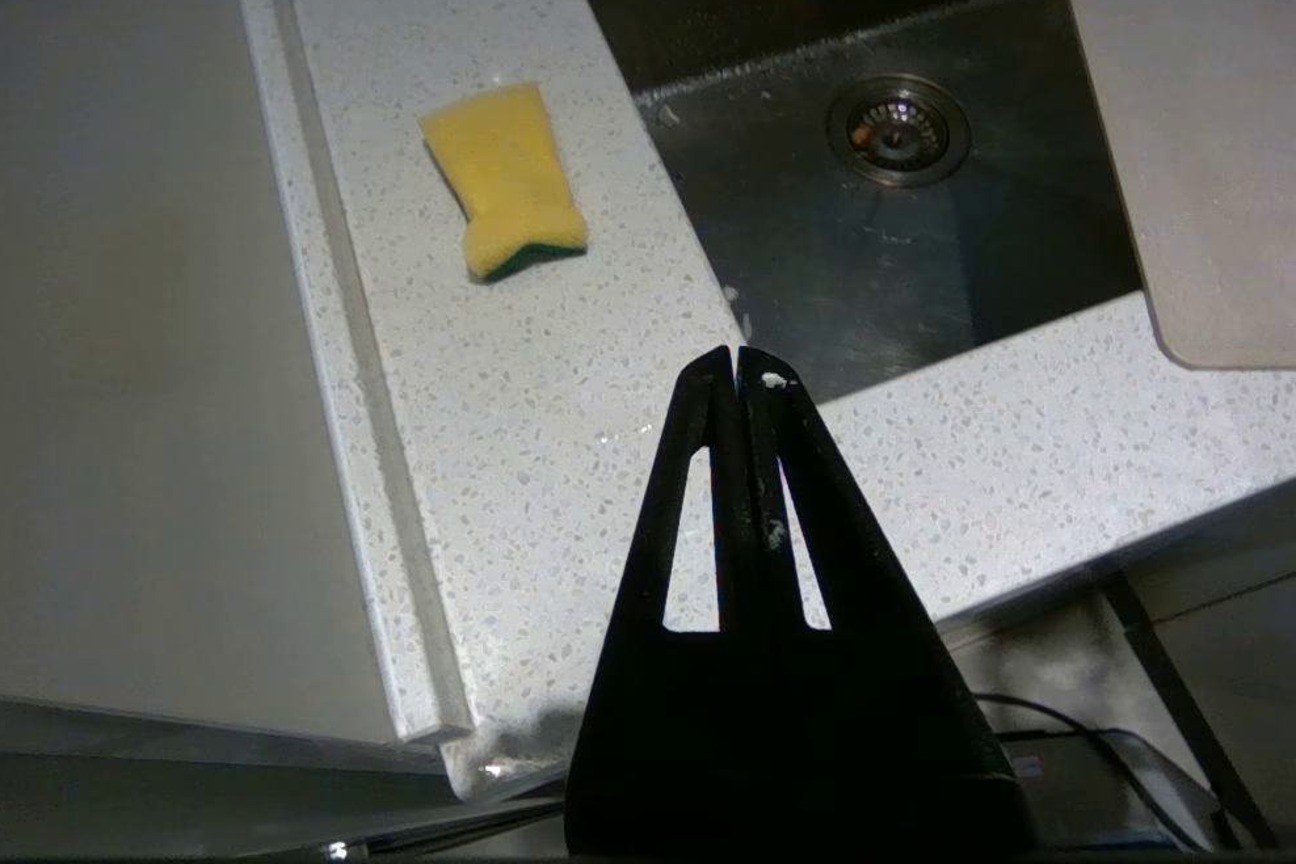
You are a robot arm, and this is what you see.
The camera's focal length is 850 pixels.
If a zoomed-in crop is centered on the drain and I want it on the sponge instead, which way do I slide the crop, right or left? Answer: left
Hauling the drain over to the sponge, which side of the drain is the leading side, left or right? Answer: left
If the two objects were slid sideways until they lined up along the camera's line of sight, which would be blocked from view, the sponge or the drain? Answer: the drain
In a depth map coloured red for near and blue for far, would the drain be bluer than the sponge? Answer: yes
